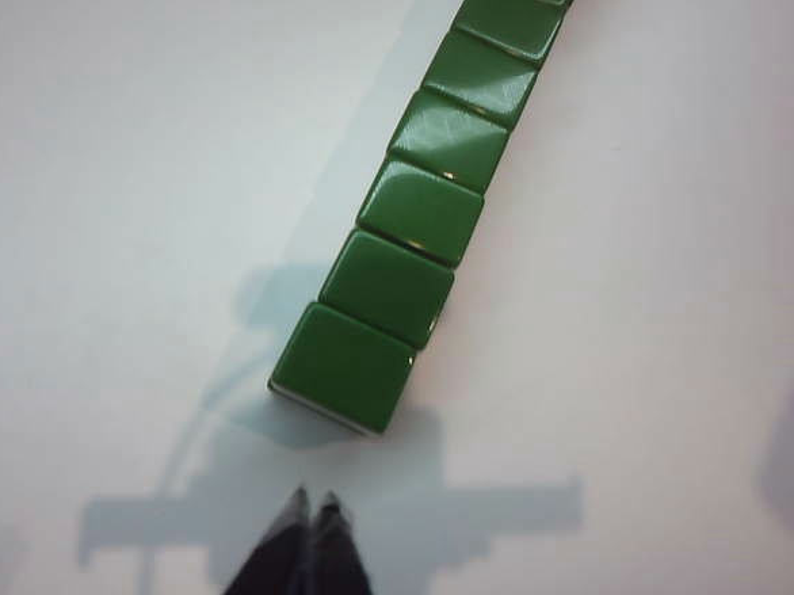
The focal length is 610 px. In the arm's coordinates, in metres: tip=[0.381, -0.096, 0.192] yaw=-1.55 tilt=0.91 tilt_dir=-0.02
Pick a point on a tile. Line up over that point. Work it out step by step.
Tile: at (340, 365)
Going straight down, the gripper lands at: (323, 528)
Error right in the image ≈ 0.004 m
Error up in the image ≈ 0.053 m
Image right, in the arm's axes = (cos(yaw), sin(yaw)) = (cos(-1.55), sin(-1.55)) = (0.021, -1.000)
Image up, in the arm's axes = (-sin(yaw), cos(yaw)) = (1.000, 0.021)
Move = error right × image right + error up × image up = 0.004 × (0.021, -1.000) + 0.053 × (1.000, 0.021) = (0.053, -0.003) m
New position = tip + move = (0.381, -0.096) + (0.053, -0.003) = (0.434, -0.099) m
Distance to move = √(0.053² + (-0.003)²) = 0.053 m
Already lined up (within 0.02 m)? 0.053 ≥ 0.02, so no
